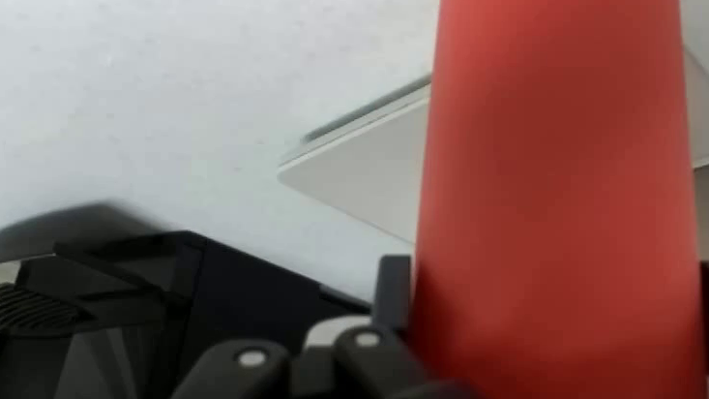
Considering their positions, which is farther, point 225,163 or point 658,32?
point 225,163

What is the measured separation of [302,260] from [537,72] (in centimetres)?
33.4

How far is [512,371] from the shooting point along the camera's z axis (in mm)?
133

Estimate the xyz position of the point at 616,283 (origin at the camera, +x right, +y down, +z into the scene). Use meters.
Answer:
(0.052, 0.016, 0.135)

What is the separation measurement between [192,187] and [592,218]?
28.7 cm

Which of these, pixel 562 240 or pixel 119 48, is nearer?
pixel 562 240

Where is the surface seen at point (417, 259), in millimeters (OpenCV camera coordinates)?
(15, 14, 162)

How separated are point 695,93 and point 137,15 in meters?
0.201

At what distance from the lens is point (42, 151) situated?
1.235 ft

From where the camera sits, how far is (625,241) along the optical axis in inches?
5.45

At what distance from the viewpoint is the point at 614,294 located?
0.440ft

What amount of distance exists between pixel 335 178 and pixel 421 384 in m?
0.216

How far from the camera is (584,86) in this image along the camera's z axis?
15.0 cm

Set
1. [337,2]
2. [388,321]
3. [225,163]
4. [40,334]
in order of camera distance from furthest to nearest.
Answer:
[40,334]
[225,163]
[337,2]
[388,321]

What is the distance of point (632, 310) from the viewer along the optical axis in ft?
0.438

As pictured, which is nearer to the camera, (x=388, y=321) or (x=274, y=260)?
(x=388, y=321)

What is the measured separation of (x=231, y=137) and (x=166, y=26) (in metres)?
0.075

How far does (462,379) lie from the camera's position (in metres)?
0.138

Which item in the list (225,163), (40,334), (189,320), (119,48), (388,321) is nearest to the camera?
(388,321)

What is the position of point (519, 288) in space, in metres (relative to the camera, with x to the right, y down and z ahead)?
(0.033, 0.018, 0.137)

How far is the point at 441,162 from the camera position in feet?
0.536

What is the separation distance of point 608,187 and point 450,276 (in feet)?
0.124

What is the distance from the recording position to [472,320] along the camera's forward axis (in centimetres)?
14.0
